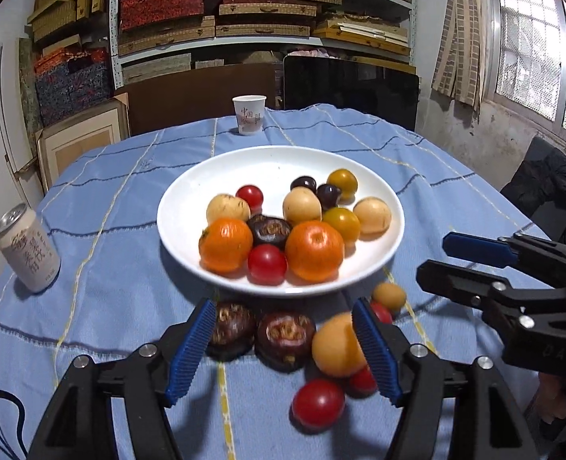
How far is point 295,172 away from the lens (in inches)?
13.56

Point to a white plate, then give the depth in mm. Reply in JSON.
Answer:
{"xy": [182, 232], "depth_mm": 226}

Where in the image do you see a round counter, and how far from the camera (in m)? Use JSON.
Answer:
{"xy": [125, 200], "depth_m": 0.309}

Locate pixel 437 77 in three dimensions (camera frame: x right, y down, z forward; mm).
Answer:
(1005, -1016, 1148)

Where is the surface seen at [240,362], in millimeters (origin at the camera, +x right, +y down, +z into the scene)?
(-30, 91, 152)

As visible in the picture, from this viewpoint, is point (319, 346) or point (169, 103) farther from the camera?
point (169, 103)

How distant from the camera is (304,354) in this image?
14.3 centimetres

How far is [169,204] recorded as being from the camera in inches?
9.46

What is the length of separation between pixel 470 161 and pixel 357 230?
157.5cm

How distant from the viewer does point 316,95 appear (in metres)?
1.24

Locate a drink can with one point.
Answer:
(28,249)

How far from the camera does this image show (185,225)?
239 mm

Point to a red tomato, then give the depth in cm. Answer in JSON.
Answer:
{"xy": [319, 404], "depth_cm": 10.8}

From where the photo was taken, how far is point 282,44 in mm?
1157

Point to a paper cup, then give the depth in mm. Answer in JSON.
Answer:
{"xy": [249, 114], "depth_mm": 478}

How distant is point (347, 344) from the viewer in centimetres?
11.9

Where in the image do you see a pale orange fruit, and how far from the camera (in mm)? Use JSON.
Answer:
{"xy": [336, 350], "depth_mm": 118}

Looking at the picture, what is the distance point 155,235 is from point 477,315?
344 millimetres

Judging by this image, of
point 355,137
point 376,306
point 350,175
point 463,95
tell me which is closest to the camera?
point 376,306

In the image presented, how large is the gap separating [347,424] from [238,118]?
544 mm

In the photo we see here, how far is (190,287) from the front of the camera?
199 mm

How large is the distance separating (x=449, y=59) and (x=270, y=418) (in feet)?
5.92

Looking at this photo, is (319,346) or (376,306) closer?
(319,346)
